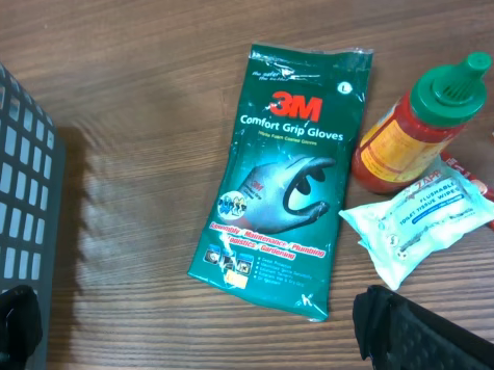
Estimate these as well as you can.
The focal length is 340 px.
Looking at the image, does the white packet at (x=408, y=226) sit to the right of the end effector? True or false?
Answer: True
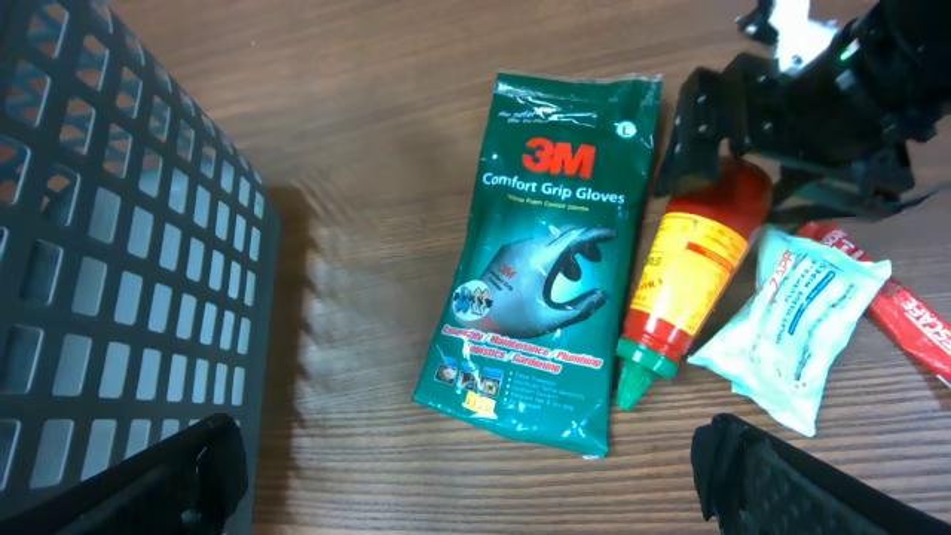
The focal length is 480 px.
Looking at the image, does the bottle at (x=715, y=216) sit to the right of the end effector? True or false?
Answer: True
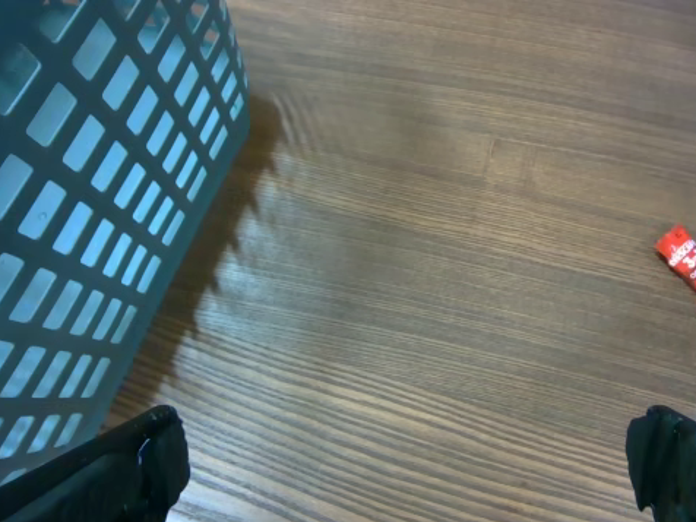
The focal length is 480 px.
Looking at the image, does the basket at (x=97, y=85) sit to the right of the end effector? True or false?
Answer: False
